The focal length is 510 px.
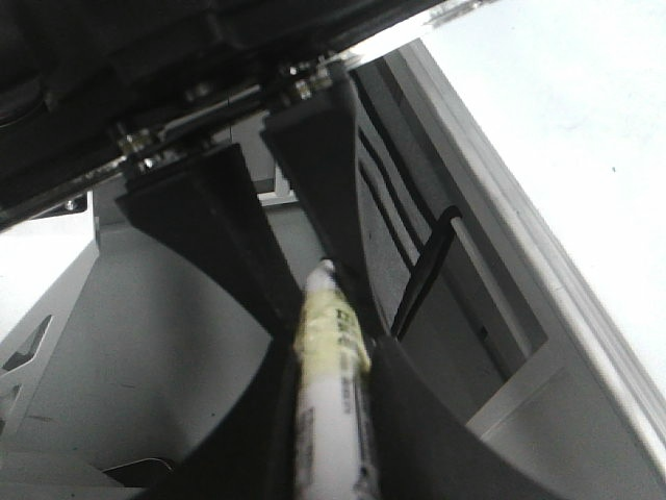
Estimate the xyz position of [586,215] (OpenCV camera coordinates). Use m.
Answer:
(0.138, -0.013, 0.285)

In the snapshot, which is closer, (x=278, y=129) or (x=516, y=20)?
(x=278, y=129)

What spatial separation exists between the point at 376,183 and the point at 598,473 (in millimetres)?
377

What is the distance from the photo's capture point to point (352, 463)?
3.32 inches

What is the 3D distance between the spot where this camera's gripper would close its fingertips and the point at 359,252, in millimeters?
31

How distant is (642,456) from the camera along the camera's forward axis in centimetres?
23.6

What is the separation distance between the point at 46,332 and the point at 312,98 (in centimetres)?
37.8

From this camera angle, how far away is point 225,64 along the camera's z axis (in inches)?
4.26

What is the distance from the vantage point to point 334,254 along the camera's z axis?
129 mm

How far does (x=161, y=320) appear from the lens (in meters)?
1.197

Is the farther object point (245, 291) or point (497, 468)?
point (245, 291)

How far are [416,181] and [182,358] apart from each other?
0.829 m

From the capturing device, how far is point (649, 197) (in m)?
0.270

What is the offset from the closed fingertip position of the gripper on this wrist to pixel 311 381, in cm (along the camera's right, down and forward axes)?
(-0.6, -0.4, -1.9)

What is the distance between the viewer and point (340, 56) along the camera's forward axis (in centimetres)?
11.3

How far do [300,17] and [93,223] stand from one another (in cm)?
34.0

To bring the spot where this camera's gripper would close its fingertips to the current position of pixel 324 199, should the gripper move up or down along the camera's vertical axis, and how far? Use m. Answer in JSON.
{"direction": "up", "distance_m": 0.041}

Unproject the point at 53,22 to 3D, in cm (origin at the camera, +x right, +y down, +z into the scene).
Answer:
(-5.7, -4.3, 10.3)

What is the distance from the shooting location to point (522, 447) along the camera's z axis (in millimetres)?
416

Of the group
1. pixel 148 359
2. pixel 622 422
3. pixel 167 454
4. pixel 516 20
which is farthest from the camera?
pixel 148 359

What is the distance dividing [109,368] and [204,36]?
1.165 m

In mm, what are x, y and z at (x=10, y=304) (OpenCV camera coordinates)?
(-236, 47, 371)

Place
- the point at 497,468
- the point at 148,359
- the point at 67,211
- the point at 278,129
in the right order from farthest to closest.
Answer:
the point at 148,359, the point at 67,211, the point at 278,129, the point at 497,468

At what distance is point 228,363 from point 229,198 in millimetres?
1082

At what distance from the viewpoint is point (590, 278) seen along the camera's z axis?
273 mm

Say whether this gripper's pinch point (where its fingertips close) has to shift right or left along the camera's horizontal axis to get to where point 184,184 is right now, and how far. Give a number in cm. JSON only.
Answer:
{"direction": "left", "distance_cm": 3.6}

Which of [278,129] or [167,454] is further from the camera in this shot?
[167,454]
